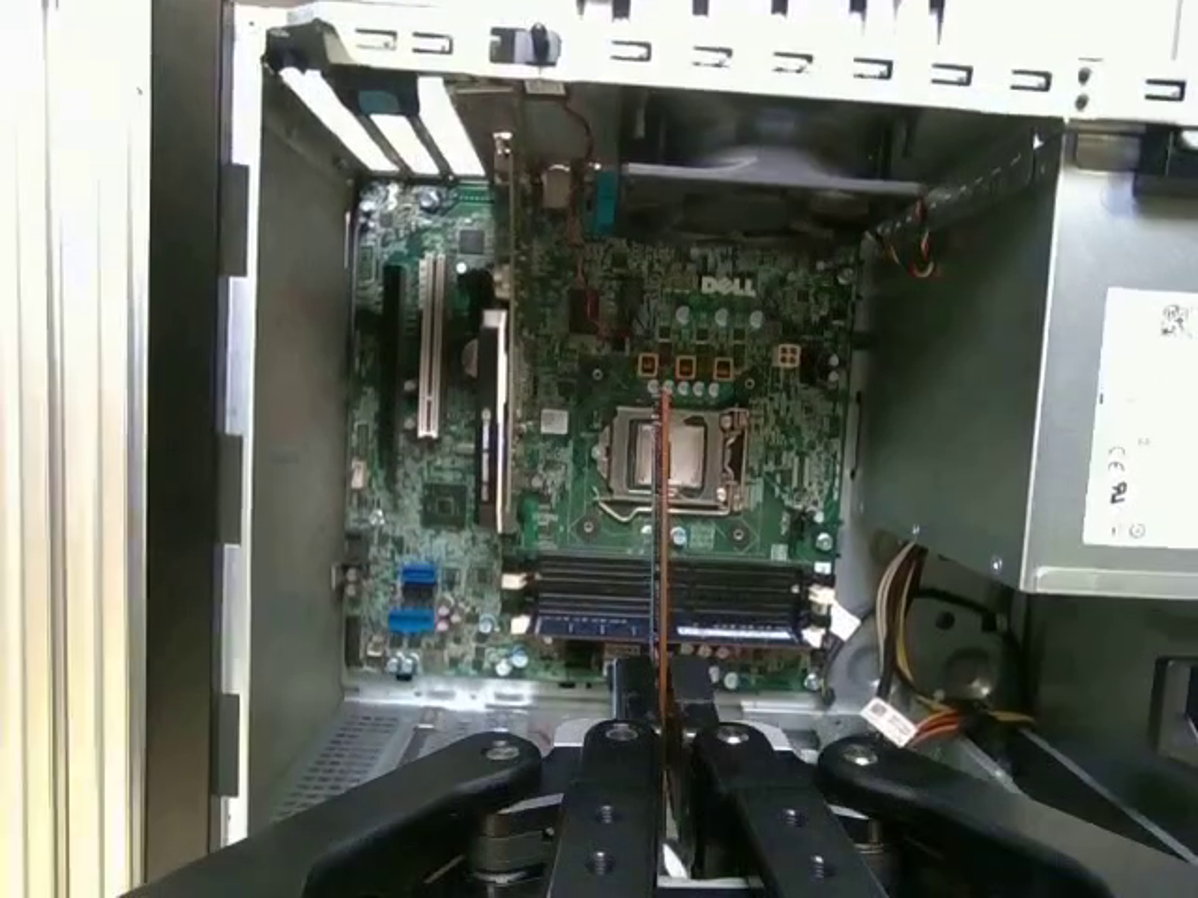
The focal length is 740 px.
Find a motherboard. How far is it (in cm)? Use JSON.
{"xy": [521, 341], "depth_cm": 30.7}
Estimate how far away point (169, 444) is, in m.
0.208
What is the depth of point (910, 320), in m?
0.319
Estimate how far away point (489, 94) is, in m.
0.245
